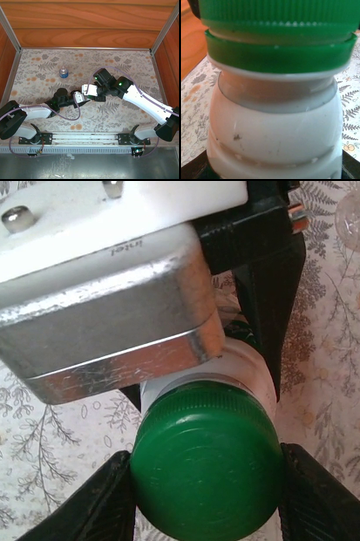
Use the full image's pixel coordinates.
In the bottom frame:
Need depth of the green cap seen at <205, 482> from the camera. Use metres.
0.082 m.
